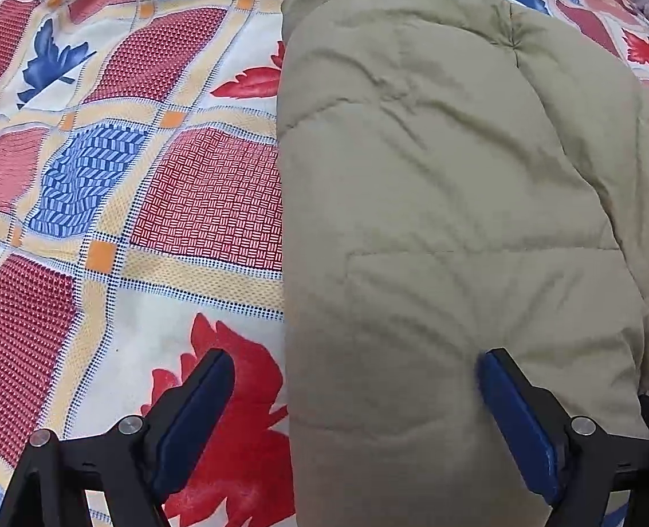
Taking 0.05 m as the threshold, is the point at (579, 295) beyond it from the camera? Yes or no?
Yes
Of the two, the point at (265, 428) and the point at (364, 229), which one is farther back? Tell me briefly.
It would be the point at (265, 428).
Guess how far the point at (496, 475) is from the lens. Tell me briefly.
Approximately 0.093 m.
is the camera less than 0.14 m away from the point at (279, 233)
Yes or no?
No
Give me the range from the camera to the point at (251, 404). Tell me briefly.
It's about 0.174 m away.
Is the gap between the camera and the point at (192, 509) smaller than 0.064 m? Yes or no?
No
